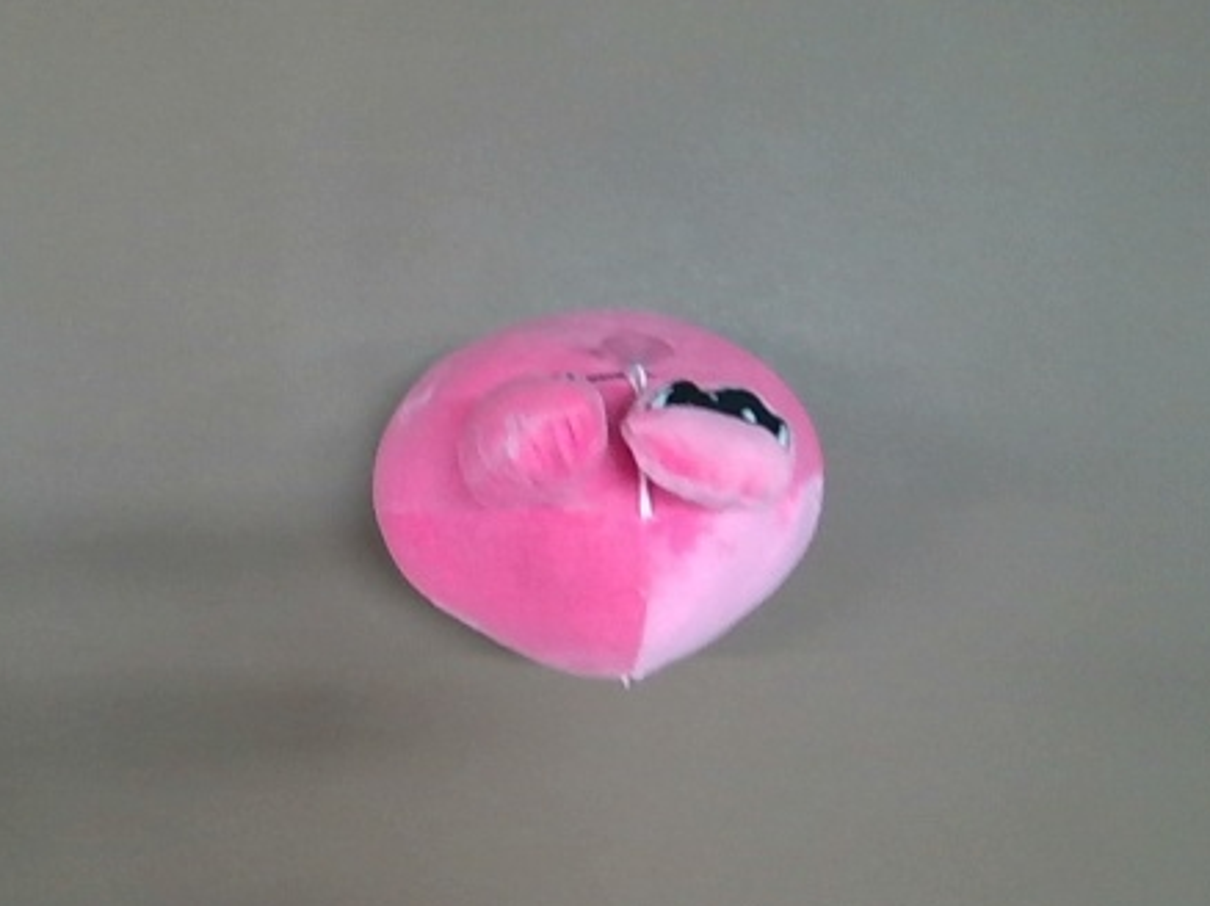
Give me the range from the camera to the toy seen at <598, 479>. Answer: The toy seen at <598, 479> is at a depth of 14.8 inches.
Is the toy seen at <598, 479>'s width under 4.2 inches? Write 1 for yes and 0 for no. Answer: 0
